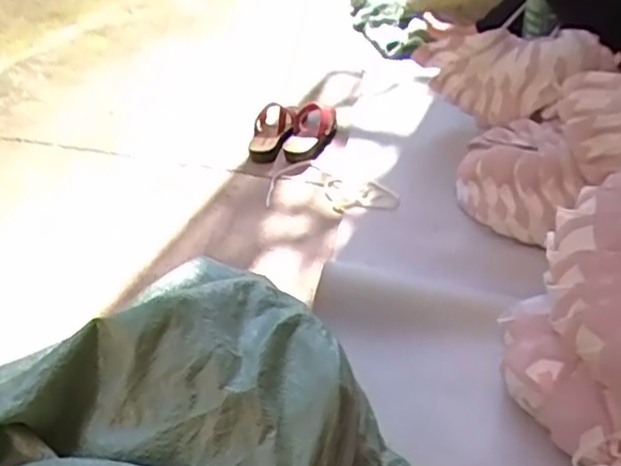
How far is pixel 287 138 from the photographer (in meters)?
1.584

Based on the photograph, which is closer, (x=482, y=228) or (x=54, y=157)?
(x=482, y=228)

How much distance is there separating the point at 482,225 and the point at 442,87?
54.9cm

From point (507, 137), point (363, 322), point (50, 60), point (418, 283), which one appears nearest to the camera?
point (363, 322)

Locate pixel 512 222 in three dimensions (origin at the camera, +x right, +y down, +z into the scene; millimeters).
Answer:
(377, -19, 1208)

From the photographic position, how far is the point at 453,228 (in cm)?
126.7

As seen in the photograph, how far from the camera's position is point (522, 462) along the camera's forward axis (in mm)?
818

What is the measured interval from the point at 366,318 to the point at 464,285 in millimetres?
189

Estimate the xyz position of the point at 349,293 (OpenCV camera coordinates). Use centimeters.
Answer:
(6.6, 10.2, 109.3)

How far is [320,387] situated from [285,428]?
5.3 cm

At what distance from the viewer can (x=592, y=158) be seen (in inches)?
41.15

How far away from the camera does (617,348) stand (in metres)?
0.707

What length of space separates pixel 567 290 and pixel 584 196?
138 millimetres

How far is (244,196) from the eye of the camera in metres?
1.456

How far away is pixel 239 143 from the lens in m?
1.579

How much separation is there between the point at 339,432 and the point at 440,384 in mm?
308

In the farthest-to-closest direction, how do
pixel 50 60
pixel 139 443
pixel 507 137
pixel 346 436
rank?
pixel 50 60 → pixel 507 137 → pixel 346 436 → pixel 139 443

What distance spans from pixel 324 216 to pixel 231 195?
23.5cm

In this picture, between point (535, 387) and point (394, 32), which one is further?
point (394, 32)

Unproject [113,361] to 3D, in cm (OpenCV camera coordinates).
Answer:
(-18.5, 12.0, 60.9)

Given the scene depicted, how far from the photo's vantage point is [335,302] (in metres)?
1.072

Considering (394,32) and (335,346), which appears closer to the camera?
(335,346)

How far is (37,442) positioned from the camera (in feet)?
1.810
